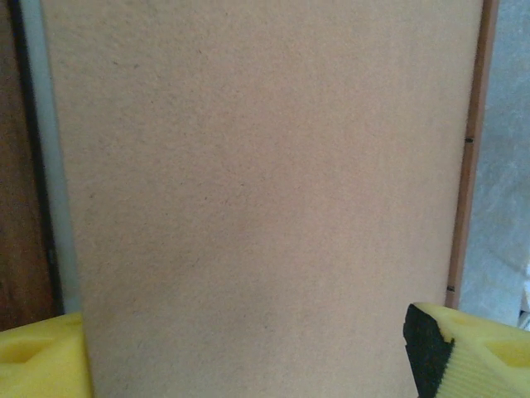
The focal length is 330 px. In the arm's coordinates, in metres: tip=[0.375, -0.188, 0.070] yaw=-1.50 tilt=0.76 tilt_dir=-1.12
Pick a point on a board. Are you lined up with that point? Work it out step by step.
Board: pixel (265, 183)
Spot straight below the gripper: (214, 289)
Offset right in the picture ≈ 0.025 m
Offset up in the picture ≈ 0.033 m
Picture right, in the arm's axes = (cos(yaw), sin(yaw)) = (cos(-1.50), sin(-1.50)) = (0.071, -0.997)
Picture up, in the arm's axes = (-sin(yaw), cos(yaw)) = (0.997, 0.071)
Move = offset right × picture right + offset up × picture up = 0.025 × (0.071, -0.997) + 0.033 × (0.997, 0.071) = (0.035, -0.023) m
Goal = tip + move = (0.375, -0.188) + (0.035, -0.023) = (0.410, -0.211) m
Length of the move = √(0.035² + (-0.023)²) = 0.042 m
Lined up (within 0.02 m)? 0.042 ≥ 0.02, so no
